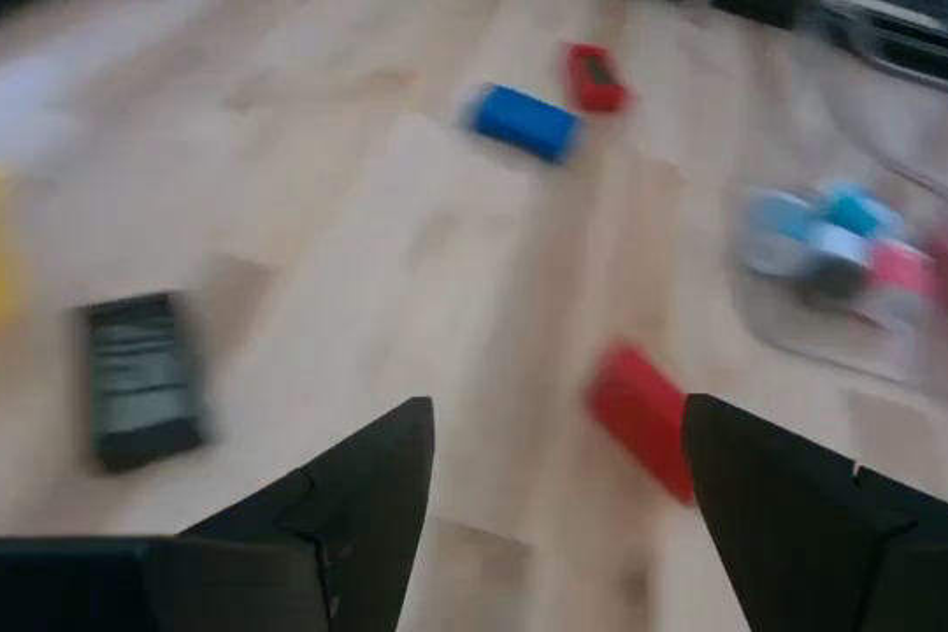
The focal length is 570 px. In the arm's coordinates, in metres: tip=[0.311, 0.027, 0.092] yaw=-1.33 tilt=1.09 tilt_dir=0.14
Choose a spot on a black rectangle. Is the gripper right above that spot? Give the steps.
Black rectangle: at (139, 373)
Where the gripper would land: (486, 589)
Offset right in the image ≈ -0.128 m
Offset up in the image ≈ 0.059 m
Image right, in the arm's axes = (cos(yaw), sin(yaw)) = (cos(-1.33), sin(-1.33)) = (0.238, -0.971)
Image up, in the arm's axes = (-sin(yaw), cos(yaw)) = (0.971, 0.238)
Move = offset right × image right + offset up × image up = -0.128 × (0.238, -0.971) + 0.059 × (0.971, 0.238) = (0.027, 0.138) m
Target = tip + move = (0.311, 0.027) + (0.027, 0.138) = (0.338, 0.165) m
Length of the move = √(0.027² + 0.138²) = 0.141 m
Lined up (within 0.02 m)? 0.141 ≥ 0.02, so no
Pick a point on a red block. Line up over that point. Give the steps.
Red block: at (641, 418)
Where the gripper would land: (486, 589)
Offset right in the image ≈ 0.053 m
Offset up in the image ≈ 0.058 m
Image right, in the arm's axes = (cos(yaw), sin(yaw)) = (cos(-1.33), sin(-1.33)) = (0.238, -0.971)
Image up, in the arm's axes = (-sin(yaw), cos(yaw)) = (0.971, 0.238)
Move = offset right × image right + offset up × image up = 0.053 × (0.238, -0.971) + 0.058 × (0.971, 0.238) = (0.069, -0.038) m
Target = tip + move = (0.311, 0.027) + (0.069, -0.038) = (0.380, -0.011) m
Length of the move = √(0.069² + (-0.038)²) = 0.079 m
Lined up before moving (within 0.02 m)? 0.079 ≥ 0.02, so no
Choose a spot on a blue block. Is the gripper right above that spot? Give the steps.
Blue block: at (524, 120)
Where the gripper would land: (486, 589)
Offset right in the image ≈ 0.009 m
Offset up in the image ≈ 0.259 m
Image right, in the arm's axes = (cos(yaw), sin(yaw)) = (cos(-1.33), sin(-1.33)) = (0.238, -0.971)
Image up, in the arm's axes = (-sin(yaw), cos(yaw)) = (0.971, 0.238)
Move = offset right × image right + offset up × image up = 0.009 × (0.238, -0.971) + 0.259 × (0.971, 0.238) = (0.254, 0.053) m
Target = tip + move = (0.311, 0.027) + (0.254, 0.053) = (0.565, 0.080) m
Length of the move = √(0.254² + 0.053²) = 0.259 m
Lined up (within 0.02 m)? 0.259 ≥ 0.02, so no
